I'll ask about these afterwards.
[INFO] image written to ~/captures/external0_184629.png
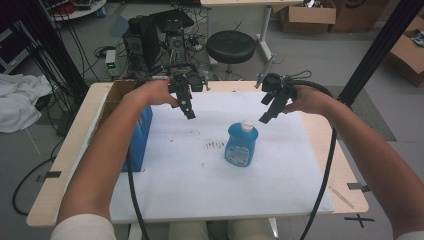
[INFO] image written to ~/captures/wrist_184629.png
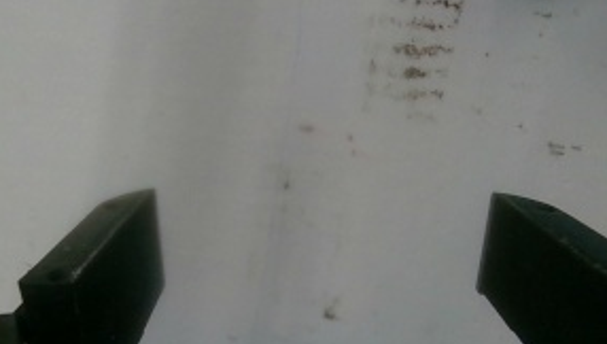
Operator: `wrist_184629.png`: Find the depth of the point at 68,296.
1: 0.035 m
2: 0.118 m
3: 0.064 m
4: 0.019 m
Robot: 3
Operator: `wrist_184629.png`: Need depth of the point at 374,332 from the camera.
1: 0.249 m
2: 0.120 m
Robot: 1
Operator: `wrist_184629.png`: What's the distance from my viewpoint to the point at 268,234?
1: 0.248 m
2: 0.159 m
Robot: 1
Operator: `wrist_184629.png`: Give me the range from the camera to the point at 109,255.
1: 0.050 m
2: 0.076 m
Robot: 2
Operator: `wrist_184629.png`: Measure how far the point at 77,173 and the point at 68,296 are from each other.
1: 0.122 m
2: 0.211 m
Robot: 2
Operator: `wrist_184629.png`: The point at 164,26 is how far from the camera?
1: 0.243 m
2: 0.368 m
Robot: 1
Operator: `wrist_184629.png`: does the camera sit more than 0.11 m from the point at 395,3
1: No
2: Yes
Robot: 2
